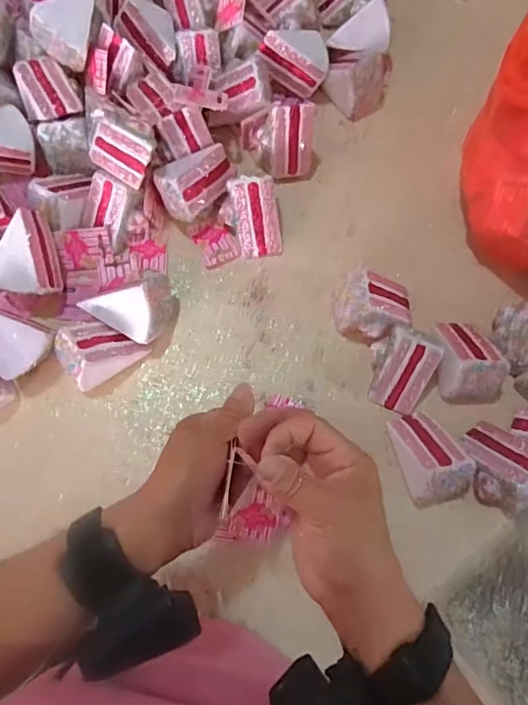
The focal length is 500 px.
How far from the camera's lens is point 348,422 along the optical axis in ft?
1.829

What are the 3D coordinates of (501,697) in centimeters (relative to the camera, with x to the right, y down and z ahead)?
(23.1, 33.6, 48.6)

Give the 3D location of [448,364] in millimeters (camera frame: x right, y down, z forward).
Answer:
(198, 13, 534)

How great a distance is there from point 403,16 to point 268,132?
1.155ft

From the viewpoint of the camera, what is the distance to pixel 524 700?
1.594ft

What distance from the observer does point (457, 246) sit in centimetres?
62.9

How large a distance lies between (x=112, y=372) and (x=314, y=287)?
25.5cm

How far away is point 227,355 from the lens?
0.579 m

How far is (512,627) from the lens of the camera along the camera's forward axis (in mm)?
505

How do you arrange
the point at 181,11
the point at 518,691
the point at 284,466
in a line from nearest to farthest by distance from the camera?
the point at 284,466
the point at 518,691
the point at 181,11

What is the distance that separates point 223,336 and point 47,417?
21.8 centimetres

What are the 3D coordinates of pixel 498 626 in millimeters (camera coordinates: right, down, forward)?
(238, 278, 505)

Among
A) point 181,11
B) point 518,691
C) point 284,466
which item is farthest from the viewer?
point 181,11

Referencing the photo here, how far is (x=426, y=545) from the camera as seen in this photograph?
528mm

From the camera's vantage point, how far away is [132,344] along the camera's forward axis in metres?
0.547

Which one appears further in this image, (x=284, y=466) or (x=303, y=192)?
(x=303, y=192)

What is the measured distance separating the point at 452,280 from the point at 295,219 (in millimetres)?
208

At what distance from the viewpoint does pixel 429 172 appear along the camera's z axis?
2.186 feet

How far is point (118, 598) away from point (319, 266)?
1.398ft

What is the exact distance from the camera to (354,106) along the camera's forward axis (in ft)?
2.141

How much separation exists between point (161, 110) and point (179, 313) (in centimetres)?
23.7

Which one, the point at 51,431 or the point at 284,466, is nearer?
the point at 284,466

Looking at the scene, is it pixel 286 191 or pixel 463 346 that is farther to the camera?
pixel 286 191
